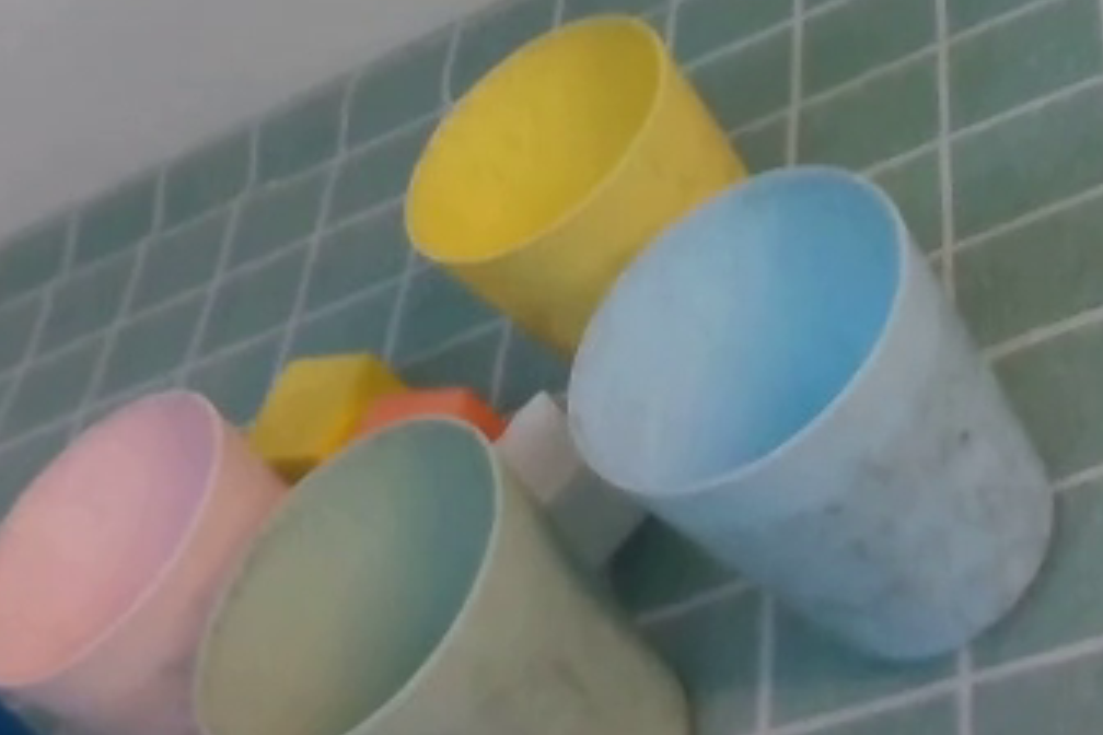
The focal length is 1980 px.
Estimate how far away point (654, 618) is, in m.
0.478
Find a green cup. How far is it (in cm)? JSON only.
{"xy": [441, 661], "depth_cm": 37.7}
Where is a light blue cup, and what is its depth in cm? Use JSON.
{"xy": [782, 388], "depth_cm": 44.2}
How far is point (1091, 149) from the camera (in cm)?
50.3
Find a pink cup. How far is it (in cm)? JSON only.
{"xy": [106, 569], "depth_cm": 47.8}
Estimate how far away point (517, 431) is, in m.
0.507
